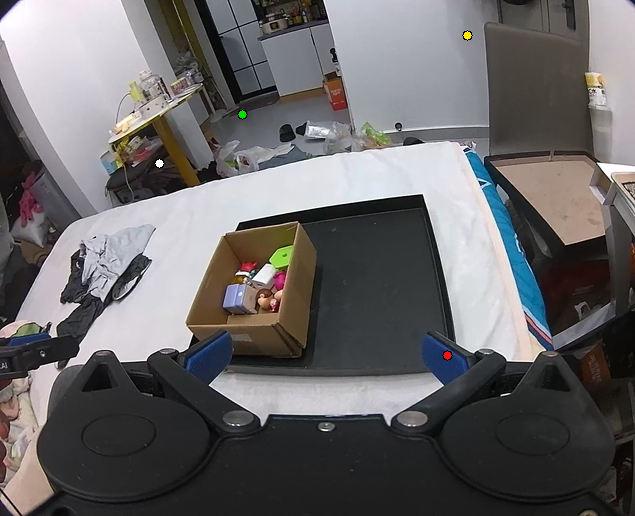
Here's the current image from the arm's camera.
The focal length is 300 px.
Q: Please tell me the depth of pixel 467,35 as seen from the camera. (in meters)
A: Pixel 467,35 sits about 1.085 meters away.
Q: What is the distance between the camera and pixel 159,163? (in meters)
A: Its depth is about 1.652 meters.
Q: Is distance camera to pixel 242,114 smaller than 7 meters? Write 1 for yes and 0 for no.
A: 1
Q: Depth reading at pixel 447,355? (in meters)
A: 0.102 meters, roughly.
